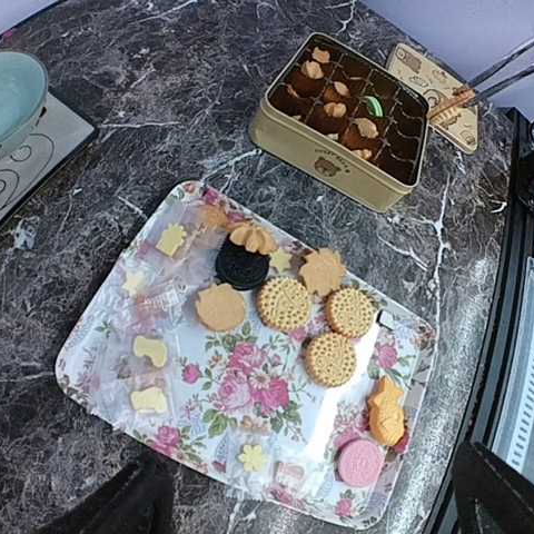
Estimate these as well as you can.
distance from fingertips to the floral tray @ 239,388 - 211mm.
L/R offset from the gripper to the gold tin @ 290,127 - Left 18mm.
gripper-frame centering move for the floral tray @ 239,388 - Left 56mm and down 119mm.
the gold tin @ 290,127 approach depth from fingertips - 315mm.
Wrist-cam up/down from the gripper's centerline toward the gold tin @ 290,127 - Up.
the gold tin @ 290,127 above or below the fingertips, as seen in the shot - Above.
